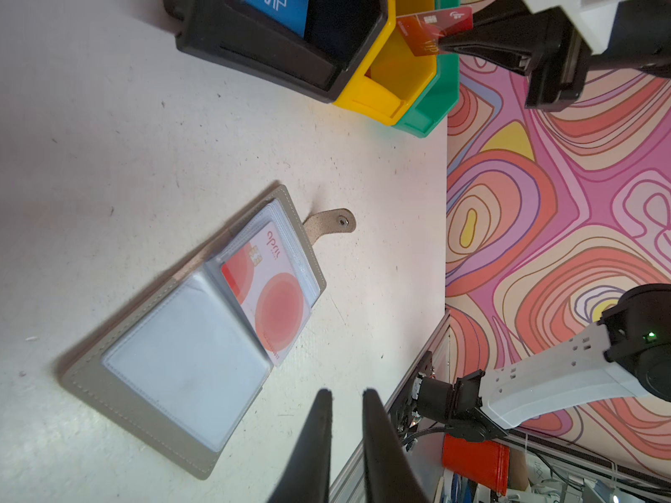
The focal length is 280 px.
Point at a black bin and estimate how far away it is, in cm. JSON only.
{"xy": [232, 35], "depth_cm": 14.0}
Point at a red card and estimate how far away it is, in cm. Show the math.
Position in the image: (422, 27)
Endpoints: (403, 37), (472, 26)
Apparent span = √((472 - 403)² + (37 - 26)²) = 70 px
Physical span ≈ 5.4 cm
Depth = focal length · physical span / apparent span = 280 · 5.4 / 70 = 21.6 cm
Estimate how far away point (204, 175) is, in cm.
16.8
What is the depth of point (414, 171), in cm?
48.1
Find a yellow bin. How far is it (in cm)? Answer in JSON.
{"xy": [383, 95], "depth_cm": 27.0}
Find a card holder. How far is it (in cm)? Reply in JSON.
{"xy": [142, 372], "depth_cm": 14.0}
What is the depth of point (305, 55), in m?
0.178
